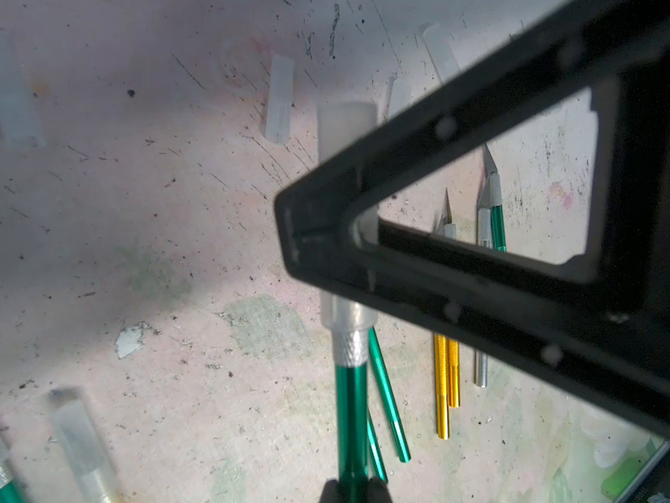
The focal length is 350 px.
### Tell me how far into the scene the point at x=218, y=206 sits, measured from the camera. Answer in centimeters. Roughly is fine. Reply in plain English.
Measured from the camera, the point at x=218, y=206 is 18 cm away.

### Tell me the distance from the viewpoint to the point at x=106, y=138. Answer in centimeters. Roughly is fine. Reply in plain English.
The estimated depth of the point at x=106, y=138 from the camera is 16 cm.

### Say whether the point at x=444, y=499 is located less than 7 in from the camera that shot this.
No.

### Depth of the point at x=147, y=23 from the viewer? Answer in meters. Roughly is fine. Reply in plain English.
The point at x=147, y=23 sits 0.17 m from the camera.

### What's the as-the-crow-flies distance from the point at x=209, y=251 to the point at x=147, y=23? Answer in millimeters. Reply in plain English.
Measured in 3D, the distance from the point at x=209, y=251 to the point at x=147, y=23 is 98 mm.

